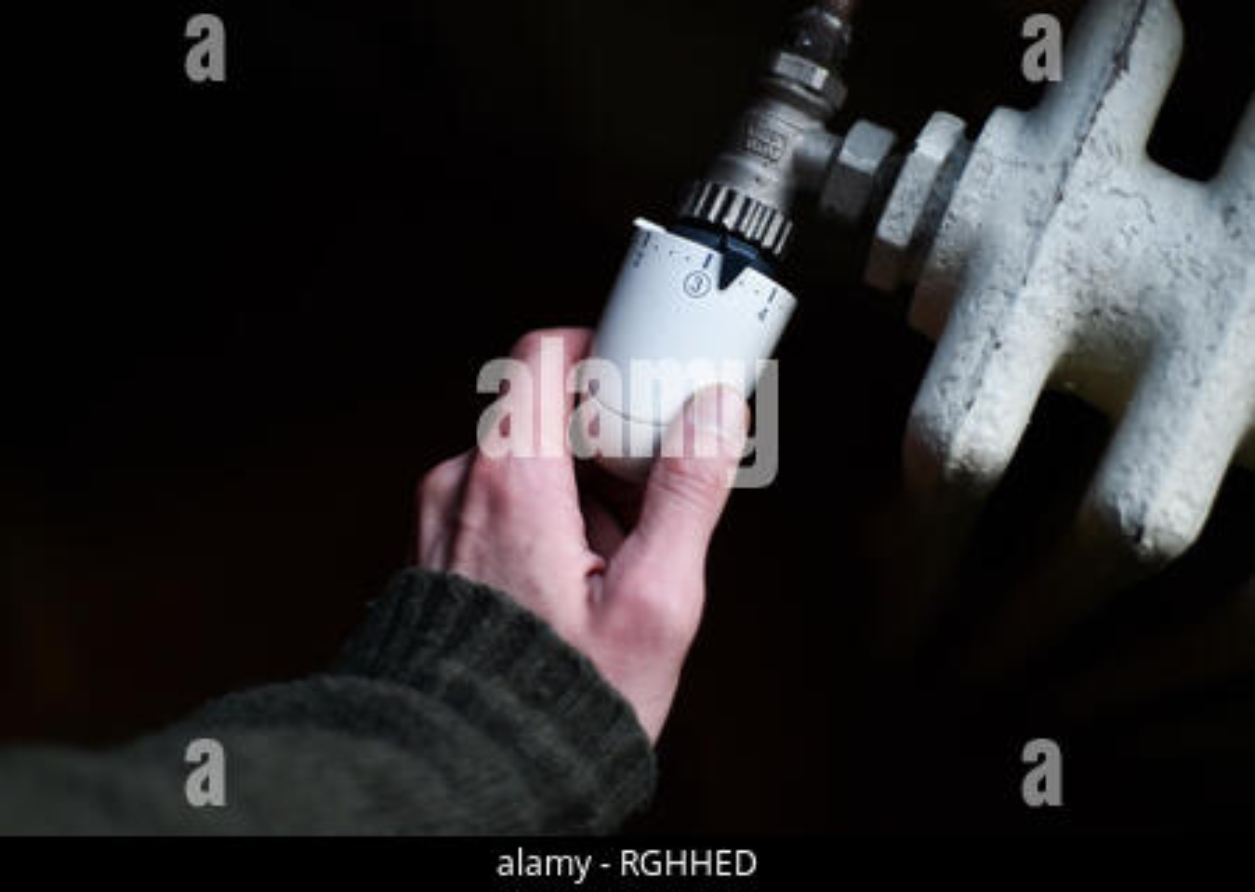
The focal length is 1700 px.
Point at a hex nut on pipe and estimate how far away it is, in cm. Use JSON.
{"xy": [857, 174], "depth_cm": 46.4}
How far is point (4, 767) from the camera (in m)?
0.375
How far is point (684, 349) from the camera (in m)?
0.451
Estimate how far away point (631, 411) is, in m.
0.456
